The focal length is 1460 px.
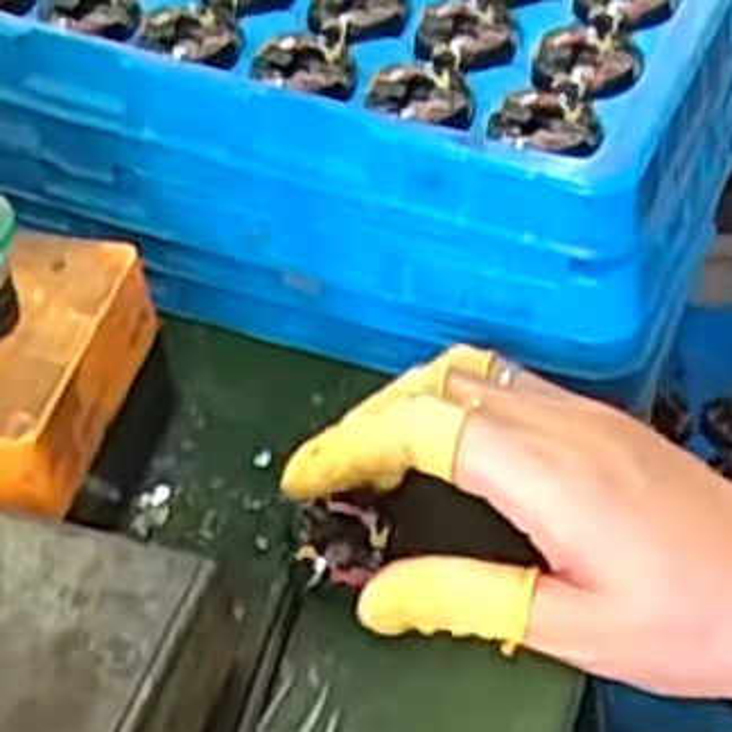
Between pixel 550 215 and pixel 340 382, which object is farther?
pixel 340 382

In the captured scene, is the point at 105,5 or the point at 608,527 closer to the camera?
the point at 608,527

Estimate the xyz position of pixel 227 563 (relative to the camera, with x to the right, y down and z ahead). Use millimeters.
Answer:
(-39, 56, 427)

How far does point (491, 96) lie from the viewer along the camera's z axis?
428 mm

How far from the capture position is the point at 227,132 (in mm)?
426

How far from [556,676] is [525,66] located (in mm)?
177

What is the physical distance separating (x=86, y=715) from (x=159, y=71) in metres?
0.19

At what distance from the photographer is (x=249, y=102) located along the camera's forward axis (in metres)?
0.42

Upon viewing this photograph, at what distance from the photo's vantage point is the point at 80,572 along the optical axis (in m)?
0.37

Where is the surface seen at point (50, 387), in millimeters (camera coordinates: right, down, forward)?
(-83, 5, 392)

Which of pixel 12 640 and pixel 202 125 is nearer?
pixel 12 640

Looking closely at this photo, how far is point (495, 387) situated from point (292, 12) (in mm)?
149

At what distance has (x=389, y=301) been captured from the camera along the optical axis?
44.3cm

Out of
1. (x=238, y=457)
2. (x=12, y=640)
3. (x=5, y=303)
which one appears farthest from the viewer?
(x=238, y=457)

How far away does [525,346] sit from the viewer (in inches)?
17.05

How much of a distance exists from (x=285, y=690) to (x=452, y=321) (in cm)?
11.7

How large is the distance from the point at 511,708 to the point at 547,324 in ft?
0.35

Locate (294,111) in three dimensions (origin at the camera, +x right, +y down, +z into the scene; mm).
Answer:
(-20, -72, 413)

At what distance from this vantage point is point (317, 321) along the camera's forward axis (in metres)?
0.47

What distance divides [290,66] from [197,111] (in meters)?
0.04

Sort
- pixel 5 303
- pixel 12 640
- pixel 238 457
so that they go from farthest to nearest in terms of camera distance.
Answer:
pixel 238 457 > pixel 5 303 > pixel 12 640

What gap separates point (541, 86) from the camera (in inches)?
16.77

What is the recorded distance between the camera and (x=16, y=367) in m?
0.40
